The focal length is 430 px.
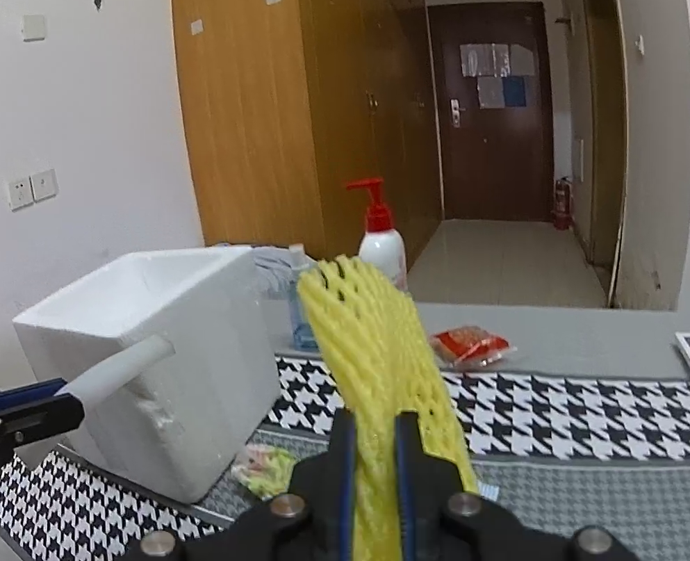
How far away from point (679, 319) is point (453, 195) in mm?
3531

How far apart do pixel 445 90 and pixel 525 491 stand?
12.470 feet

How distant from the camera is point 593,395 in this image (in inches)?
13.85

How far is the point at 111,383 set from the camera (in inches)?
7.45

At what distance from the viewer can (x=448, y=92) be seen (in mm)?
3483

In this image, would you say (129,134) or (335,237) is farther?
(335,237)

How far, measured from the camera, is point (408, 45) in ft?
8.93

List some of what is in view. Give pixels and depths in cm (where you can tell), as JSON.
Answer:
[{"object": "yellow foam net sleeve", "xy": [374, 354]}, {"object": "yellow-green scrap", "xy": [263, 466], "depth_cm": 30.1}, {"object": "white foam box", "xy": [206, 375], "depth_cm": 31.6}]

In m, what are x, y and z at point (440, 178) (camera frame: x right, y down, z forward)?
(0.877, -0.957, 3.811)

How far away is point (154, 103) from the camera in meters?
1.46

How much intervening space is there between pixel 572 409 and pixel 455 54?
3.75 metres

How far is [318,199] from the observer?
1.55 m

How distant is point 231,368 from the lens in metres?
0.35

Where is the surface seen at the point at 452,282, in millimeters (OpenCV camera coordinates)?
(651, 9, 2544)

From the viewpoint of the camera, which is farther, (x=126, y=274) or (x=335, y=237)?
(x=335, y=237)

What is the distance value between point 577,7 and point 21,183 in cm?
326.2

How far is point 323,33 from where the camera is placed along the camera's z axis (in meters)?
1.48
